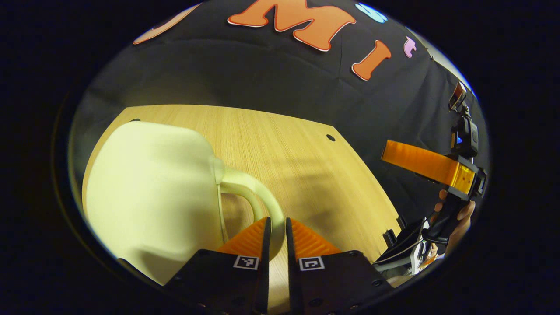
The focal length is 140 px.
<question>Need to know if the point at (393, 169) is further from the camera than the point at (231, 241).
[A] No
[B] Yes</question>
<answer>B</answer>
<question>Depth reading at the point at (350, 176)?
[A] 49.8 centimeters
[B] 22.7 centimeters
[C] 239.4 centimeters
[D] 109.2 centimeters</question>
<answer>A</answer>
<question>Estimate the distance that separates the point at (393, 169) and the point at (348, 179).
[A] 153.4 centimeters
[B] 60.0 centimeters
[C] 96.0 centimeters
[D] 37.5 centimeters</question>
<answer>B</answer>
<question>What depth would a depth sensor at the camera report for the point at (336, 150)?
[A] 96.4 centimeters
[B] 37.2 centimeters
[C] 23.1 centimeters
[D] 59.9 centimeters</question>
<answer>D</answer>
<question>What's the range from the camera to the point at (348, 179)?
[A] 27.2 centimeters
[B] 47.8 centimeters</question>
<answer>B</answer>
